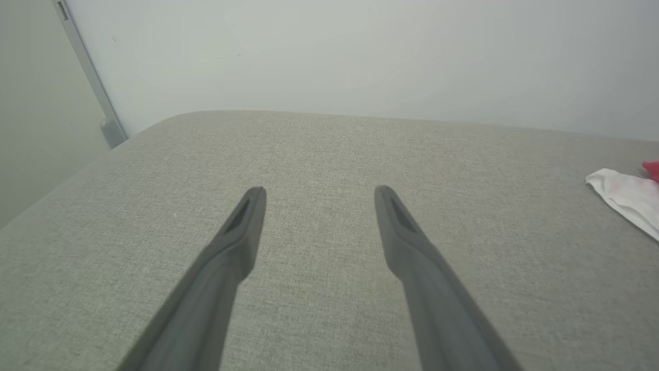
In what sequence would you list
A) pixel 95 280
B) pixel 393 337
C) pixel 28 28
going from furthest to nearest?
pixel 28 28, pixel 95 280, pixel 393 337

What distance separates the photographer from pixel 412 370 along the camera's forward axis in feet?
0.49

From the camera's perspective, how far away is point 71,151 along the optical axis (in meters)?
0.63

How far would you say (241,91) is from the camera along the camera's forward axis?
2.048ft

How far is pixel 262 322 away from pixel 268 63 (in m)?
0.54

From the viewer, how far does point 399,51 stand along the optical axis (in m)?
0.52

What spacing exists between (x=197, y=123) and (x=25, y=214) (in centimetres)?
22.4

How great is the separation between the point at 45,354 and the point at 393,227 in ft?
0.75

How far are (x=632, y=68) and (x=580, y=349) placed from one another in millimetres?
599

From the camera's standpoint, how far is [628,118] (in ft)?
1.68

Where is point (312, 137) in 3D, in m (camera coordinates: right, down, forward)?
(-0.022, -0.064, 0.357)

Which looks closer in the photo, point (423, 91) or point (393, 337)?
point (393, 337)

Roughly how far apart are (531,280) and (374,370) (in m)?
0.12

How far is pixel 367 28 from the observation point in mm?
501

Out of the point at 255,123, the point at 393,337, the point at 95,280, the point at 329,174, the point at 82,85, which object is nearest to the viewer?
the point at 393,337

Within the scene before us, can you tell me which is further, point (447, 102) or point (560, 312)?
point (447, 102)

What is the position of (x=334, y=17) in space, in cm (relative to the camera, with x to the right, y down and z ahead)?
(0.9, -31.7, 49.9)

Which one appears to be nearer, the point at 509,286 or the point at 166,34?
the point at 509,286

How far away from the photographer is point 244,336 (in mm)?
166

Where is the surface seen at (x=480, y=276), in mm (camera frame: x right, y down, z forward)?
(103, 62, 188)

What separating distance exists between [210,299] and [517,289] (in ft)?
0.64

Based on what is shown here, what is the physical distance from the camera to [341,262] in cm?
20.1

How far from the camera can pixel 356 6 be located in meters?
0.48
